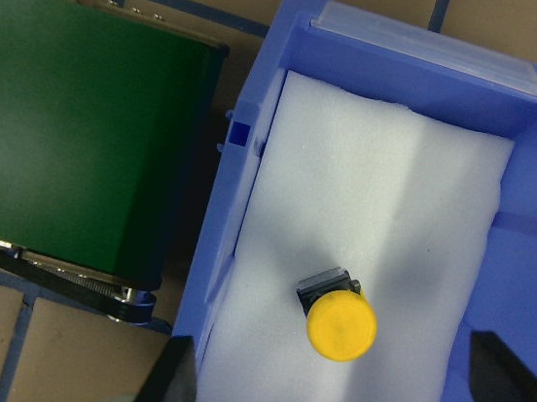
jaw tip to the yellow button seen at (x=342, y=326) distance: 106 mm
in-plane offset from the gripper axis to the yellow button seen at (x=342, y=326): right 15 mm and down 35 mm
